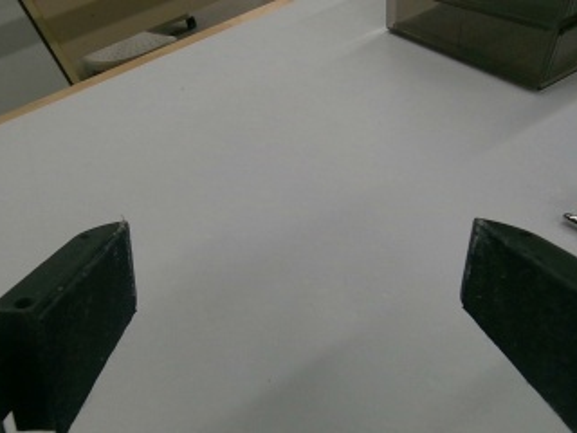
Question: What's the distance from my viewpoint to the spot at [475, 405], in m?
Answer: 0.13

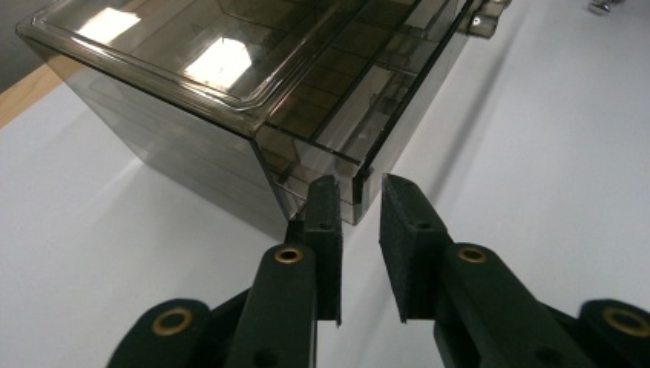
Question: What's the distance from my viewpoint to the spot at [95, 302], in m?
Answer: 0.18

